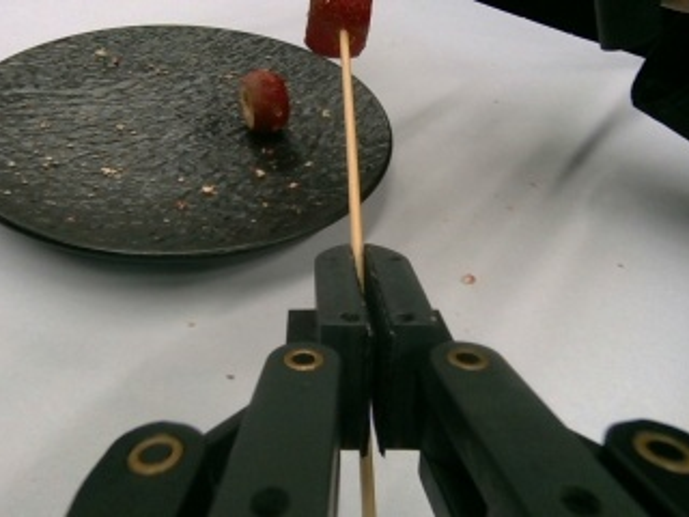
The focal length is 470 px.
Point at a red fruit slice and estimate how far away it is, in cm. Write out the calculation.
Pixel: (263, 100)
Edge pixels: (258, 69), (270, 131)
Size in the image = sqrt((270 - 258)^2 + (131 - 69)^2) = 63 px
Real size ≈ 3.0 cm
Depth = focal length * real size / size in the image = 470 * 3.0 / 63 = 22.4 cm
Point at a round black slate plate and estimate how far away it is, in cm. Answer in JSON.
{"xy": [100, 147], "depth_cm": 22.3}
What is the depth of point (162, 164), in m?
0.221
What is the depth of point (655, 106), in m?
0.241
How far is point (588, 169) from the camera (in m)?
0.283
